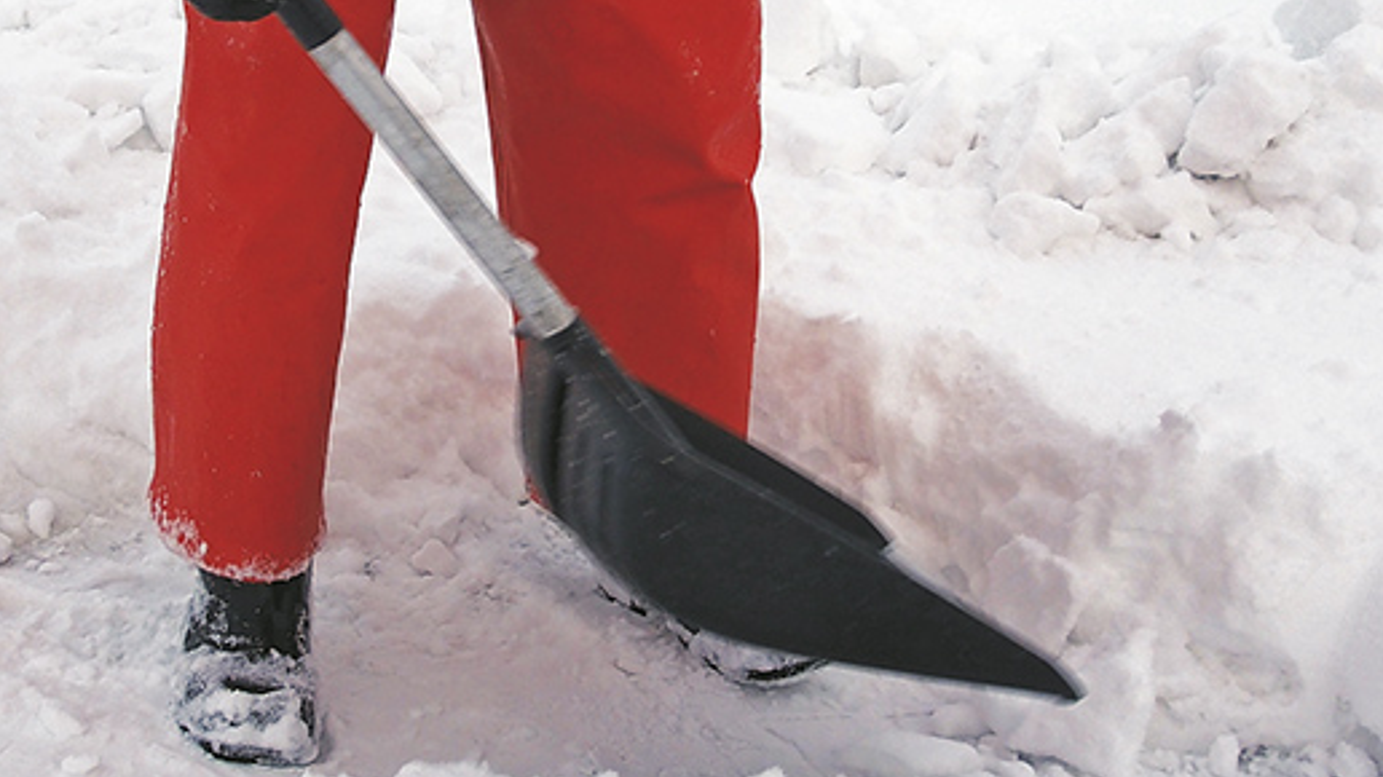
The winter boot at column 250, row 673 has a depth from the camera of 77.2 inches.
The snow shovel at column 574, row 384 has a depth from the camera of 70.5 inches.
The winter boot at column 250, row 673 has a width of 4.2 inches.
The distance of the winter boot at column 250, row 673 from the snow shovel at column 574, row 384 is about 15.4 inches.
